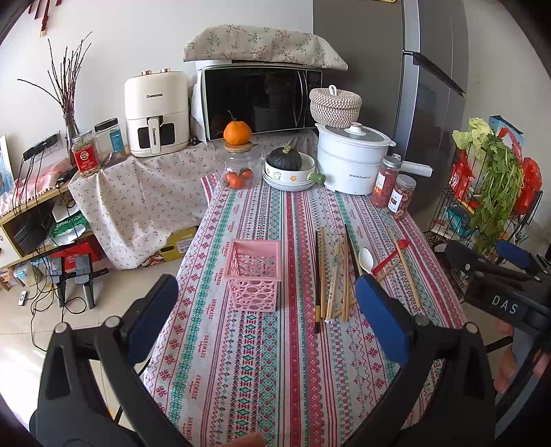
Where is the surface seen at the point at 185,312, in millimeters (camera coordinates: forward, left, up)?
(309, 148, -150)

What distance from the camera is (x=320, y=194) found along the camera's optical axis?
603mm

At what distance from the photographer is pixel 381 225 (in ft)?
1.658

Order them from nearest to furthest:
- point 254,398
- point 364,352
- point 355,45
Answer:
point 254,398 → point 364,352 → point 355,45

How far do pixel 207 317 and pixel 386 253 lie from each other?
1.282 ft

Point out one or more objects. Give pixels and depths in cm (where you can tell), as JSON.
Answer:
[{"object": "pink perforated basket", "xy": [253, 273]}, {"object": "white spoon", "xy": [365, 259], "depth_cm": 41.0}, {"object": "red spoon", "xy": [393, 256], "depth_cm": 42.2}]

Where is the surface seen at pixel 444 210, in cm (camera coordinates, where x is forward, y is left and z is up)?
(56.3, -58.7, 3.9)

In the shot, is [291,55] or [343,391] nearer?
[343,391]

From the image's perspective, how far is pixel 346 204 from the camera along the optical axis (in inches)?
22.57

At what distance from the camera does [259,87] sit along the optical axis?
0.587 metres

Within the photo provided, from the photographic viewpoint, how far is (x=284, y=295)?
13.88 inches

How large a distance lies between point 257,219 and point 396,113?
0.635 meters

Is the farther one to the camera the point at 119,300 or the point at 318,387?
the point at 119,300

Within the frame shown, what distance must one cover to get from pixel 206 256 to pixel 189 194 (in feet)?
1.331

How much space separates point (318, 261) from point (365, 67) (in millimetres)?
783

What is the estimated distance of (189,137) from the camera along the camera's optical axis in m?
0.673

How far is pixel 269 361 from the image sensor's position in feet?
0.845

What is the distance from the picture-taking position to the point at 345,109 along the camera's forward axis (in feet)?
1.706
